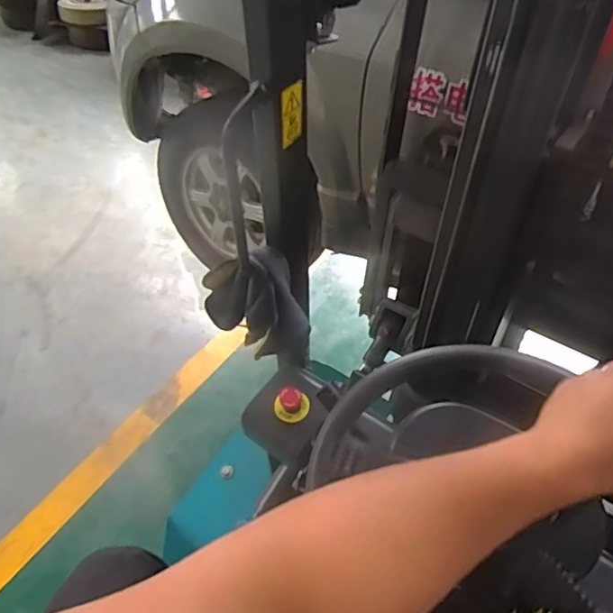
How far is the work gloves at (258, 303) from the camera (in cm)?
81.2
